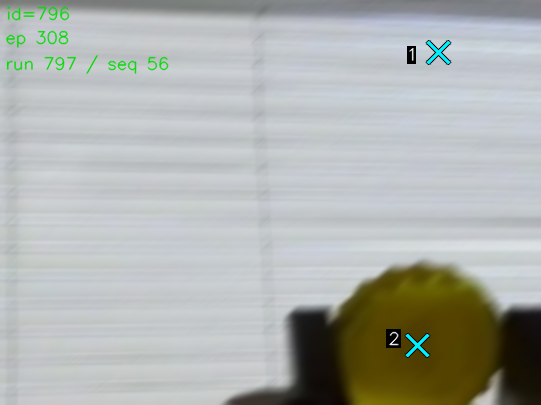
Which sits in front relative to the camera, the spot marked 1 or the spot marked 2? The spot marked 2
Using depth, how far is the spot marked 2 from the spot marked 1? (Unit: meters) About 0.663 m
